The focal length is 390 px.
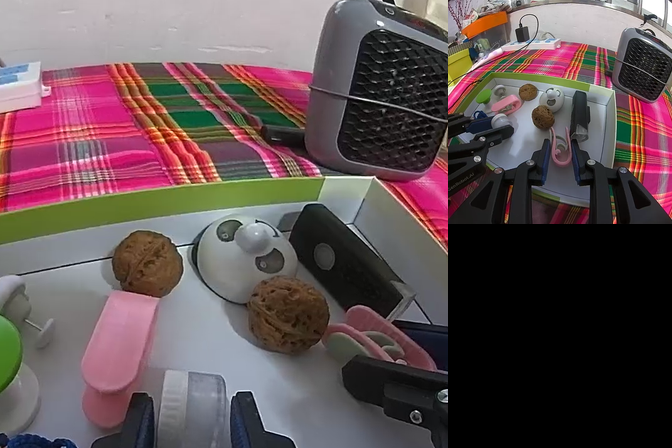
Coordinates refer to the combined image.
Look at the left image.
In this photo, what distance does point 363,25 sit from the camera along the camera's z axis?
20.9 cm

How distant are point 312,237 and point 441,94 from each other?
16.6 cm

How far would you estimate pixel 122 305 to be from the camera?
12.5 cm

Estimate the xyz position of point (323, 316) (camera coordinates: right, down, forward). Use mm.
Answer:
(38, 34, 139)

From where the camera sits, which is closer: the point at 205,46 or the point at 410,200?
the point at 410,200

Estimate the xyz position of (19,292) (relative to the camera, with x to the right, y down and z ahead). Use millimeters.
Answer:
(-74, 22, 125)

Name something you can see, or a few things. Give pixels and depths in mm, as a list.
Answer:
- white lid (194, 413): 94 mm
- pink clamp (122, 348): 110 mm
- white round toy (245, 255): 160 mm

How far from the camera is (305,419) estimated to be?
12.5 cm

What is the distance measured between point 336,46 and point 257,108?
139mm

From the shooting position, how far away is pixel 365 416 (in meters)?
0.129

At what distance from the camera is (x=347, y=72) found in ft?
0.742

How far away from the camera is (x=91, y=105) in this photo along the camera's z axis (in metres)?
0.315

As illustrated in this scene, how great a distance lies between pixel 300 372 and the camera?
0.461ft

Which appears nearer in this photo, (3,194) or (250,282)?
(250,282)

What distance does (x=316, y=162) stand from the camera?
0.909 feet

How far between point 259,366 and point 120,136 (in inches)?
7.69

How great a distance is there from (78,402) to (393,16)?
27.2 centimetres

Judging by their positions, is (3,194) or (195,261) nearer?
(195,261)
